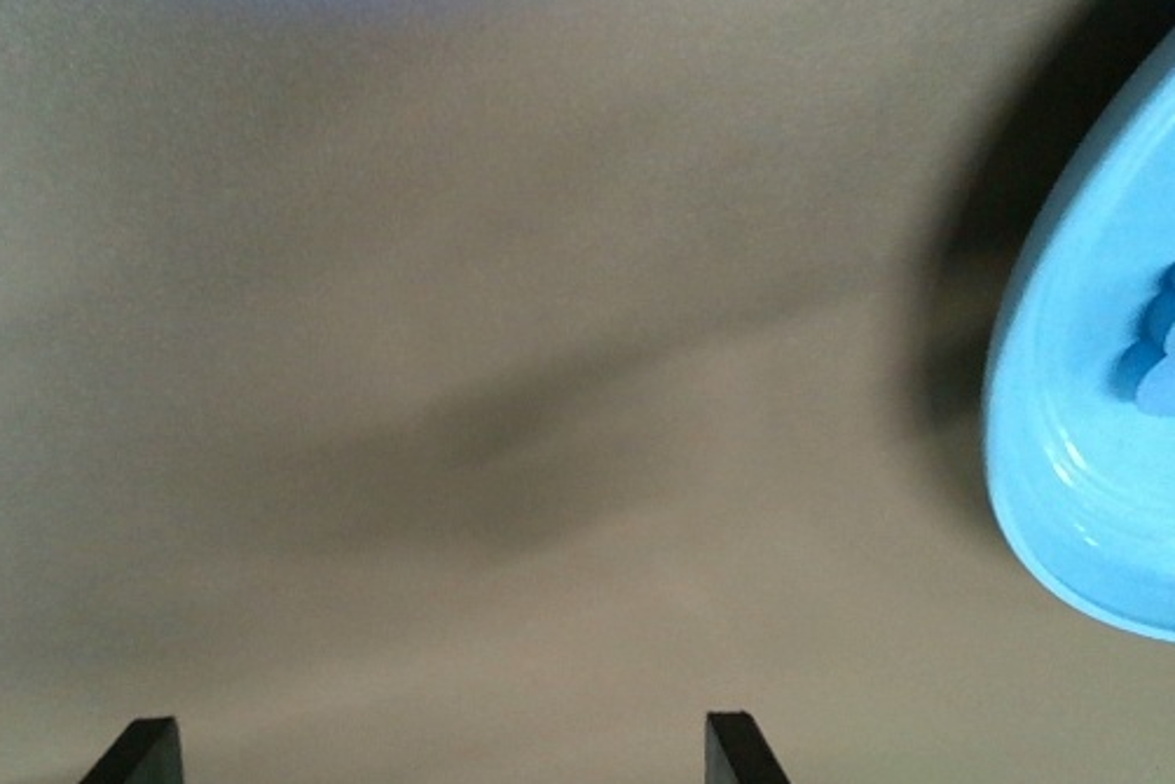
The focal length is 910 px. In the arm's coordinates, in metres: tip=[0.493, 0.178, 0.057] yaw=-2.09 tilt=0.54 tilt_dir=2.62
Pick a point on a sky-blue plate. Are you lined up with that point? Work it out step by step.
Sky-blue plate: at (1108, 466)
Going straight down, the gripper lands at: (455, 495)
Gap right in the picture ~ 0.149 m
Gap up in the picture ~ 0.010 m
Picture right, in the arm's axes = (cos(yaw), sin(yaw)) = (cos(-2.09), sin(-2.09)) = (-0.496, -0.868)
Picture up, in the arm's axes = (-sin(yaw), cos(yaw)) = (0.868, -0.496)
Move = gap right * picture right + gap up * picture up = 0.149 * (-0.496, -0.868) + 0.010 * (0.868, -0.496) = (-0.065, -0.134) m
New position = tip + move = (0.493, 0.178) + (-0.065, -0.134) = (0.428, 0.044) m
Distance to move = sqrt((-0.065)**2 + (-0.134)**2) = 0.149 m
Lined up (within 0.02 m)? 0.149 >= 0.02, so no
